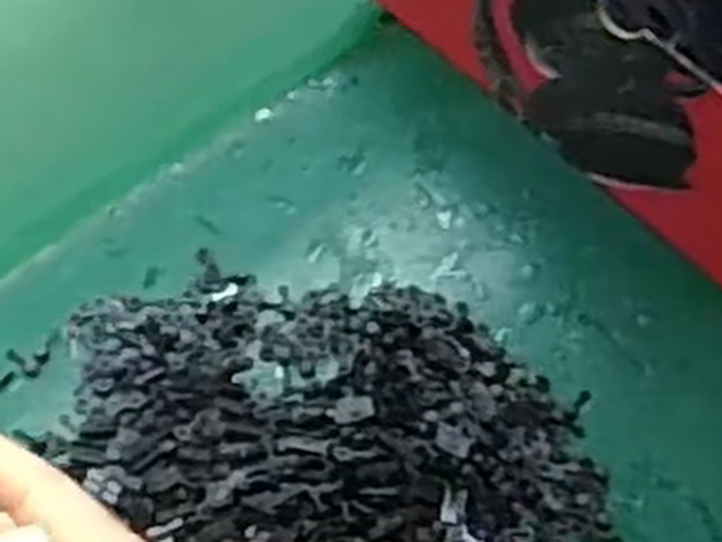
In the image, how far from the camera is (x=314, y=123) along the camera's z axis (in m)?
0.546

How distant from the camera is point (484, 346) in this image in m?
0.499

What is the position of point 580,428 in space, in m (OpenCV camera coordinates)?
(0.080, 0.059, 0.494)

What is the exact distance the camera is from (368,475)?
46.0 cm

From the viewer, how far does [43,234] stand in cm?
50.5

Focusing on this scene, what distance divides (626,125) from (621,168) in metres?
0.021

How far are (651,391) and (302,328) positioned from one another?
13.6cm

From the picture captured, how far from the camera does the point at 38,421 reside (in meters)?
0.464

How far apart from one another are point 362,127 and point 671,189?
127mm

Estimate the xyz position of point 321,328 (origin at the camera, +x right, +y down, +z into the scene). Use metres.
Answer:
(-0.017, 0.023, 0.498)

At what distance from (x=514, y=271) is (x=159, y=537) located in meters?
0.178

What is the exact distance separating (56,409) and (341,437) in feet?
0.351

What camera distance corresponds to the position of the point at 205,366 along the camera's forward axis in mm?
477

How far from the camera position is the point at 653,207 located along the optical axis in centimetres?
53.1

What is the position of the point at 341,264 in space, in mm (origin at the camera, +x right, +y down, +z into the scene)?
(-9, -3, 518)

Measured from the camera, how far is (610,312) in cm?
52.4

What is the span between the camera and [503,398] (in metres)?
0.489
